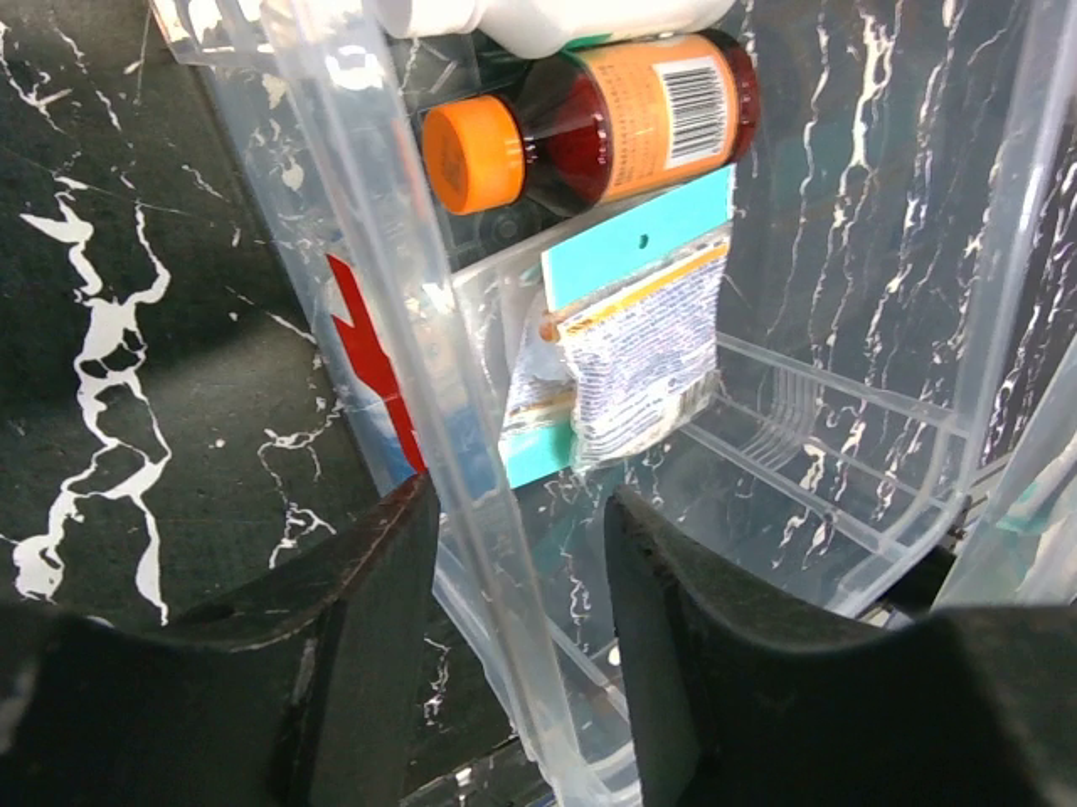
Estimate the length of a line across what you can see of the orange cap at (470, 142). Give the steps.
Physical size ≈ 2.7 cm
Opposite edges: (460, 102), (487, 208)
Size in pixels = √((487 − 460)² + (208 − 102)²) = 109 px
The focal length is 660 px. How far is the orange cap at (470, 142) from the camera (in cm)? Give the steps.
Depth = focal length × physical size ÷ size in pixels = 660 × 2.7 ÷ 109 = 16.3 cm
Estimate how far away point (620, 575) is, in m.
0.12
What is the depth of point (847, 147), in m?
0.30
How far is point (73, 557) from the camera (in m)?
0.19
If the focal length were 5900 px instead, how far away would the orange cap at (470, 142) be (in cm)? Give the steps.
Depth = focal length × physical size ÷ size in pixels = 5900 × 2.7 ÷ 109 = 146.1 cm
